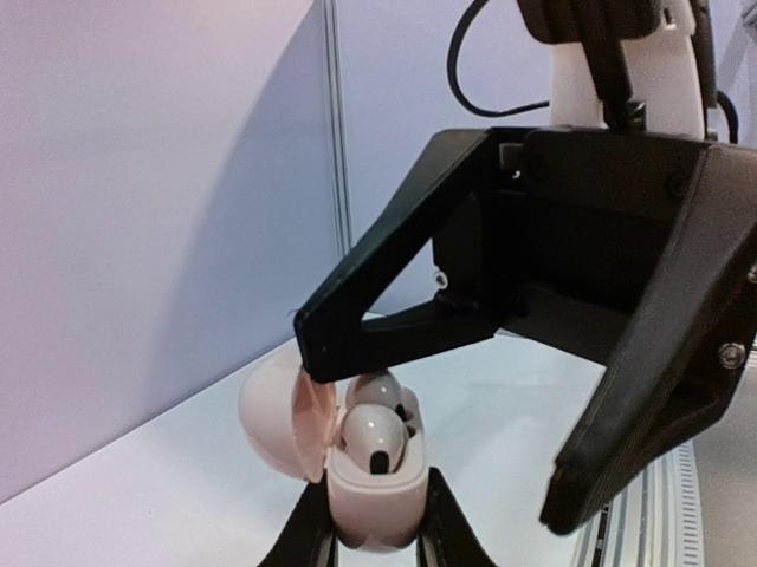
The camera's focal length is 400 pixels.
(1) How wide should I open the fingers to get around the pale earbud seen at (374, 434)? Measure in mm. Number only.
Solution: 12
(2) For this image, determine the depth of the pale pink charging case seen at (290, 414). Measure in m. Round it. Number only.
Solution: 0.07
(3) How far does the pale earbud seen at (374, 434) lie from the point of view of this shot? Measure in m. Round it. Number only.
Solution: 0.07
